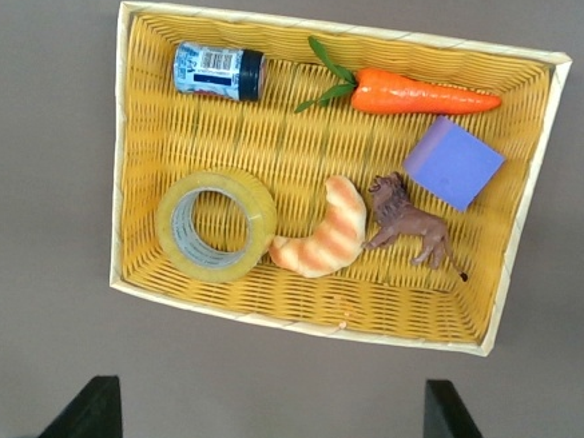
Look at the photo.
(1) If the photo were rotated a quarter turn clockwise, would the packing tape roll seen at (191, 254) end up nearer the top or bottom?
Solution: top
(2) If the striped croissant seen at (330, 249) and the packing tape roll seen at (191, 254) were packed into a tray keeping their left-to-right order from the photo, which end would the packing tape roll seen at (191, 254) go in, left or right?
Solution: left
